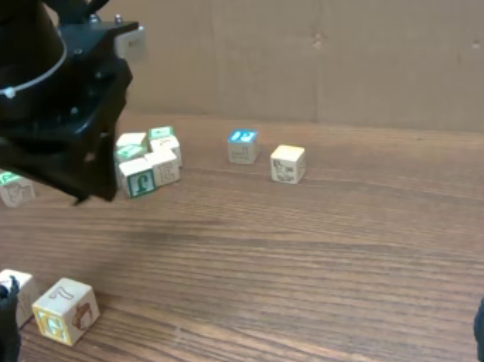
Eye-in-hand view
**Question:** If the photo were read like a map with north at the top, which of the spoon-marked cube near (244,137) or the small cube near (65,308) would be further south?
**Answer:** the small cube

**Question:** Between the claim that the small cube near (65,308) is further left than the spoon-marked cube near (244,137) and the claim that the spoon-marked cube near (244,137) is further left than the small cube near (65,308), which is mistaken, the second claim or the first claim?
**Answer:** the second claim

**Question:** If the two objects switched spots, which would shift left in the camera's view, the small cube near (65,308) or the spoon-marked cube near (244,137)?
**Answer:** the spoon-marked cube

**Question:** If I poke the pale cube near (30,292) on its right side, will it slide toward the centre of the photo?
**Answer:** no

